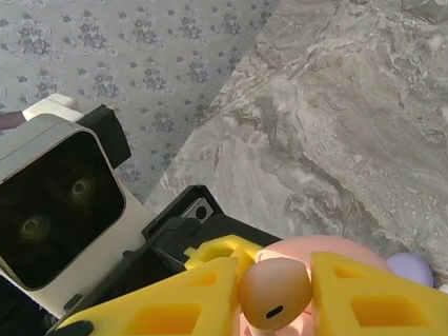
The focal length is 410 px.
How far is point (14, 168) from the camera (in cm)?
10.9
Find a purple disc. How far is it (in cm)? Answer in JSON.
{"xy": [408, 265], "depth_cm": 37.1}
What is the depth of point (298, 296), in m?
0.084
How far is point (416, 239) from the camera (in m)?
0.398
